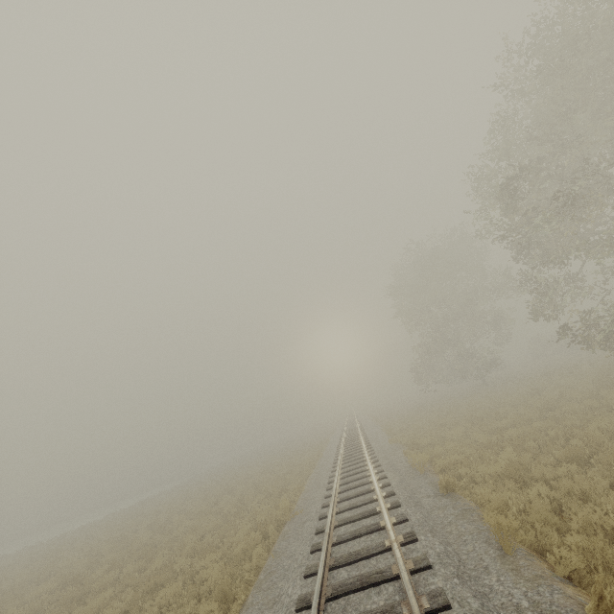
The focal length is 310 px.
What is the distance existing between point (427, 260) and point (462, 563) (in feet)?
101

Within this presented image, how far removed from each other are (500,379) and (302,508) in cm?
2950

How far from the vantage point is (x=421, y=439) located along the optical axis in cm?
1638

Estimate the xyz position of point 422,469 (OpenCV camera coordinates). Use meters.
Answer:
(4.20, 5.91, 11.15)

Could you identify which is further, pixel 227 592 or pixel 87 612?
pixel 87 612

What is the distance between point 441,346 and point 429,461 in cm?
1872

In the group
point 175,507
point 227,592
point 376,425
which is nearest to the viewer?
point 227,592

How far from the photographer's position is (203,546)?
11688 mm

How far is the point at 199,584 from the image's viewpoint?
29.8 ft

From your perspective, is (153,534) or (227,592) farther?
(153,534)

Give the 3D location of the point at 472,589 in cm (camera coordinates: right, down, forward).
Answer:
(248, 423, 460)

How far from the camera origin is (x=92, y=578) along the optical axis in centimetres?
1280

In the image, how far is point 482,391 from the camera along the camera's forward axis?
2906 centimetres

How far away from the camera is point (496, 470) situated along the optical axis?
30.1ft

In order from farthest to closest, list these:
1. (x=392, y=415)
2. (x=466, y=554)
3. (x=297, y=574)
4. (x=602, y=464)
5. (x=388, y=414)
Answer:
(x=388, y=414)
(x=392, y=415)
(x=602, y=464)
(x=297, y=574)
(x=466, y=554)

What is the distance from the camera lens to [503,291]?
1183 inches

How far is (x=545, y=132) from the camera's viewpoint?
14.4 meters

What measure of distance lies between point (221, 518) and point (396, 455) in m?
9.49

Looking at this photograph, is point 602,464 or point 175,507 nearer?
point 602,464
